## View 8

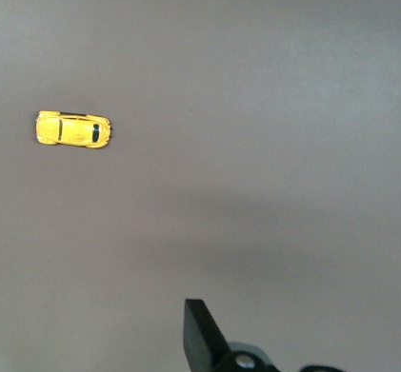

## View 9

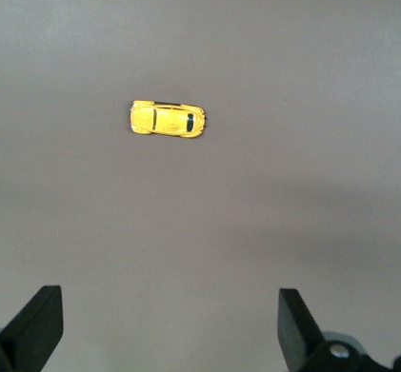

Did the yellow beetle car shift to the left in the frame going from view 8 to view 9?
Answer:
No
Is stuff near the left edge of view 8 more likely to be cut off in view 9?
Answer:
No
